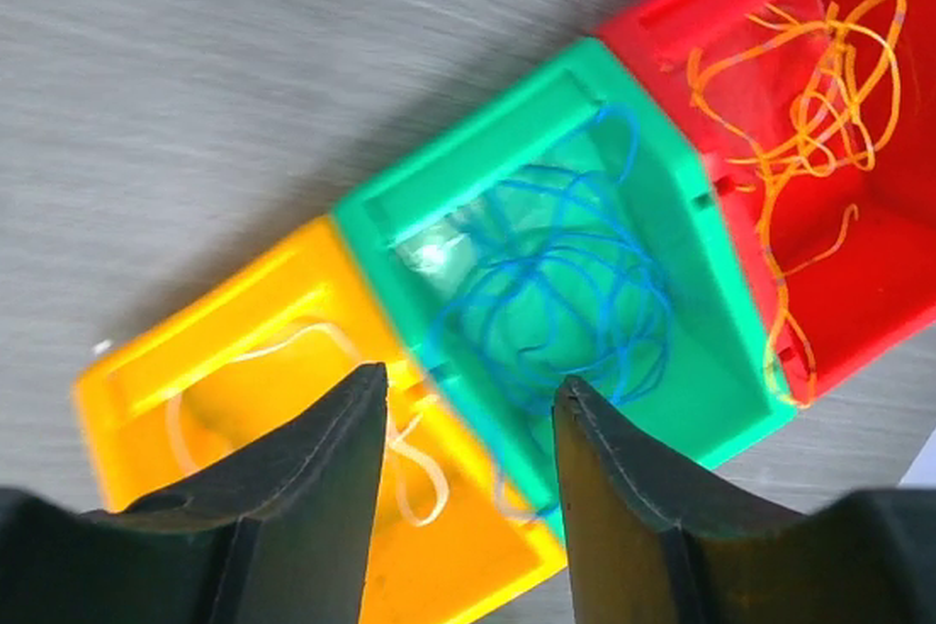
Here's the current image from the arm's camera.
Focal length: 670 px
Left/right offset of the orange bin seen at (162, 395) with respect to the end effector in millimeters? Write numbers in words. Answer: left: one hundred seventeen millimetres
How much does the wrist need to advance for the fingertips to be even with the orange bin in millimeters? Write numbers in words. Answer: fifty-one millimetres
